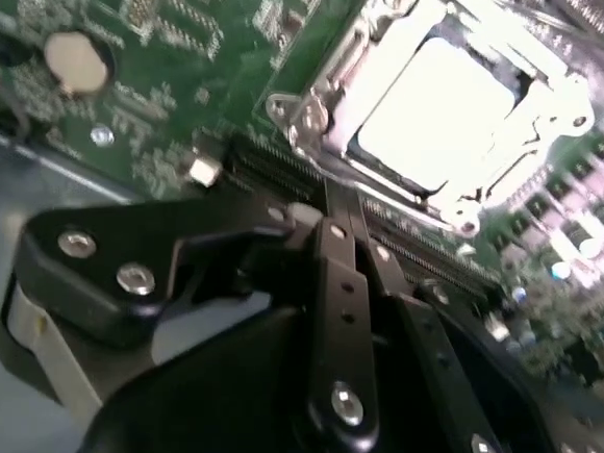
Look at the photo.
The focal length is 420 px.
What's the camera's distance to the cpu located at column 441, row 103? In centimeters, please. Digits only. 14.0
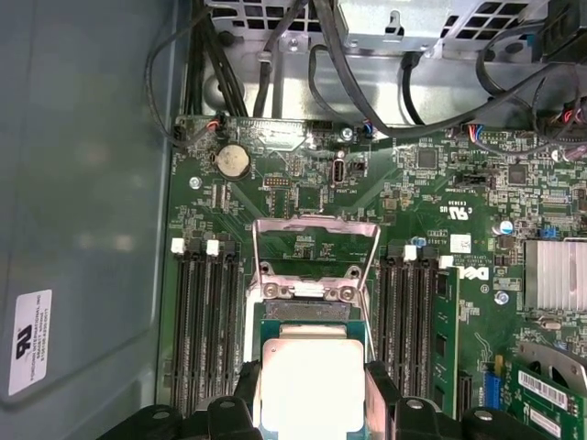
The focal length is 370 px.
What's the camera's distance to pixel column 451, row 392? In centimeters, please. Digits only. 19.2
